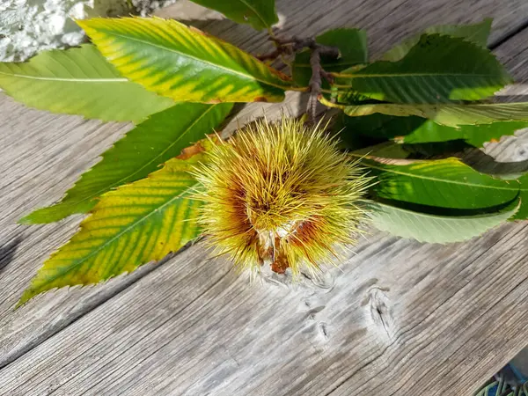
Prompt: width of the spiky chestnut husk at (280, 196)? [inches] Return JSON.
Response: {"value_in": 3.4}

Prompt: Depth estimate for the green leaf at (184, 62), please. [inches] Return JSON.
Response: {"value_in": 13.7}

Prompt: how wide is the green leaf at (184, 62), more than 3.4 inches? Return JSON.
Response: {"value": false}

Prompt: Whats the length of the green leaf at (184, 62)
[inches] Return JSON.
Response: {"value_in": 4.7}

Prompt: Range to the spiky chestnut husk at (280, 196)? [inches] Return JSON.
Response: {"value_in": 13.0}

